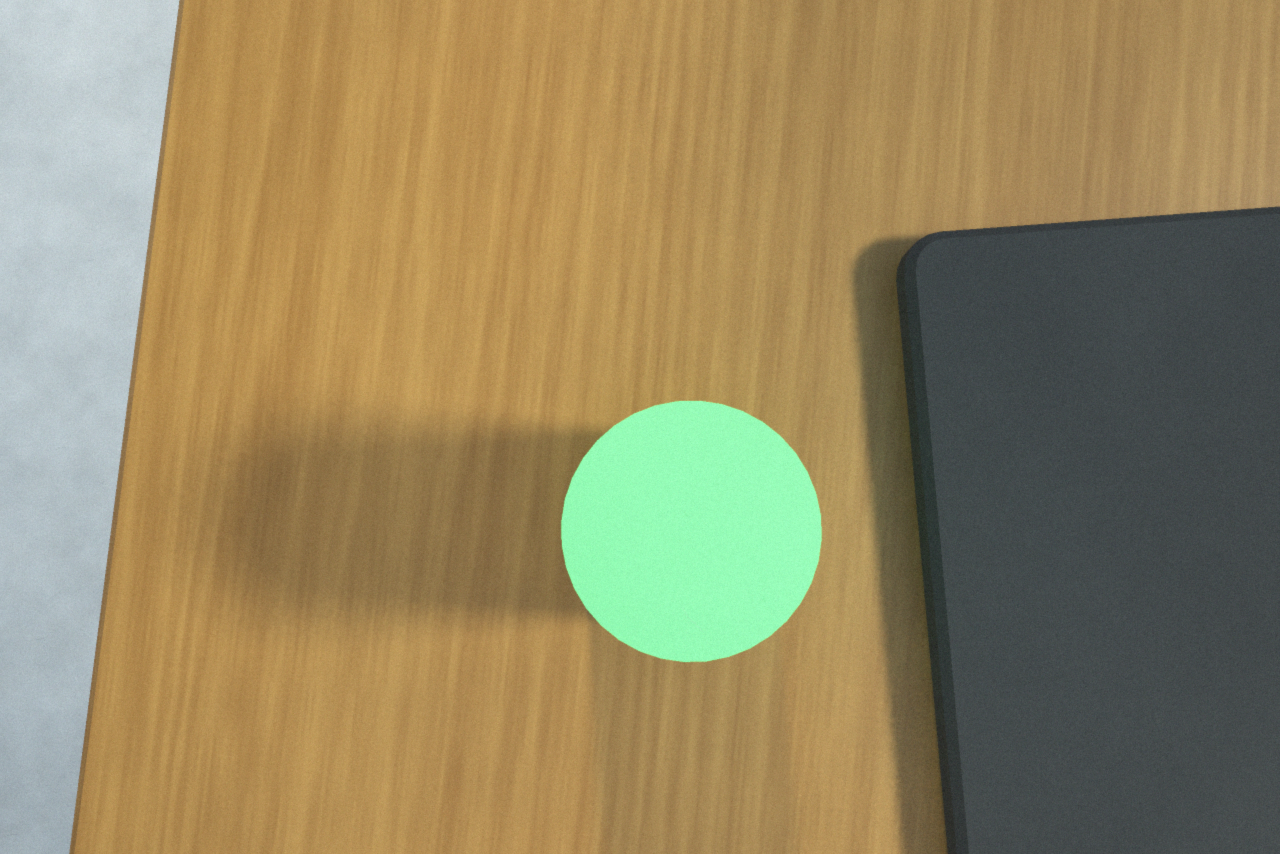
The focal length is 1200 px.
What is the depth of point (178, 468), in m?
0.261
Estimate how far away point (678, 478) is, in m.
0.186
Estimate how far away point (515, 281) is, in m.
0.264
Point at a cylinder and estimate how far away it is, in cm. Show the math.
Location: (691, 531)
Endpoints: (691, 401), (691, 661)
Apparent span = 661 − 401 = 260 px
True span ≈ 4.0 cm
Distance = focal length × true span ÷ apparent span = 1200 × 4.0 ÷ 260 = 18.5 cm
